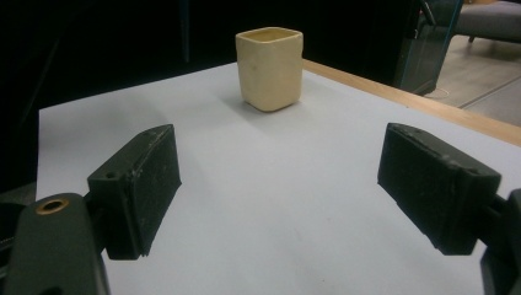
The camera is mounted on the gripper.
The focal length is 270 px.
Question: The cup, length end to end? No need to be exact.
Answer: 141 millimetres

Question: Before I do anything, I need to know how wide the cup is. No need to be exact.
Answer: 99 millimetres

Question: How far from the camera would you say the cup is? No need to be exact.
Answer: 379 millimetres

